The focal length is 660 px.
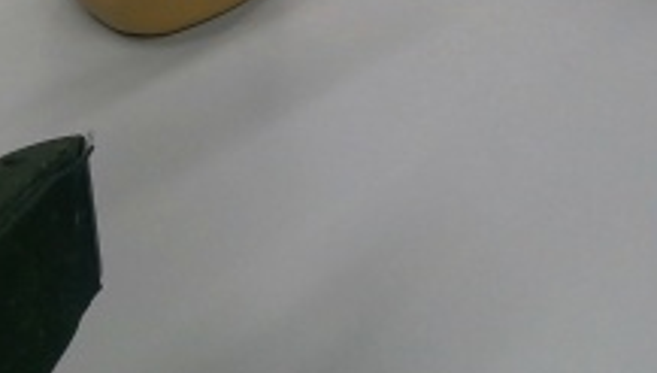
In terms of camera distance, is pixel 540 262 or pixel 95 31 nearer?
pixel 540 262

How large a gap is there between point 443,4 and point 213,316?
156 mm

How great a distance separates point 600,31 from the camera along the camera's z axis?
0.836 feet

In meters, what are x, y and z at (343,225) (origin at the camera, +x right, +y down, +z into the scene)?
(0.004, 0.011, 0.193)

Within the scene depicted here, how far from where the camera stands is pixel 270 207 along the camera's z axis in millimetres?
195

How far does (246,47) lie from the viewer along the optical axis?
23.6 centimetres

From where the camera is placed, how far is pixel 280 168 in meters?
0.204

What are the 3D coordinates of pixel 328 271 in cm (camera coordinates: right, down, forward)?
(0.0, 2.3, 18.4)

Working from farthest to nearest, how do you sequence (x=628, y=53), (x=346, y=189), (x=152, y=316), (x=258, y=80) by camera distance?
(x=628, y=53) > (x=258, y=80) > (x=346, y=189) > (x=152, y=316)

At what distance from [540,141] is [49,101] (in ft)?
0.534

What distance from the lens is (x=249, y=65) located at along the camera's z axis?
230 millimetres

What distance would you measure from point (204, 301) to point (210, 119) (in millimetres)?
65

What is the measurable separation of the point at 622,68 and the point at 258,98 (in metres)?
0.135

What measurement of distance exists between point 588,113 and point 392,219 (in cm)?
8.6

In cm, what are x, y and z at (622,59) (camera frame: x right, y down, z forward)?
(11.1, -4.8, 24.6)

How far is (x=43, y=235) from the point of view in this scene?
0.079 m

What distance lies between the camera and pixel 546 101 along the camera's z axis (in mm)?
230

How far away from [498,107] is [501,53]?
0.029 meters

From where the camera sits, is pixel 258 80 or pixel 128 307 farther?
pixel 258 80

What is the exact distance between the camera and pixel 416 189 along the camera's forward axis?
7.97 inches

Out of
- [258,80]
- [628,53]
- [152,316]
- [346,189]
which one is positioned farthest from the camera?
[628,53]

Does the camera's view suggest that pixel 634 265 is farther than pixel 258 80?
No

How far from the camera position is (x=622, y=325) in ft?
0.592
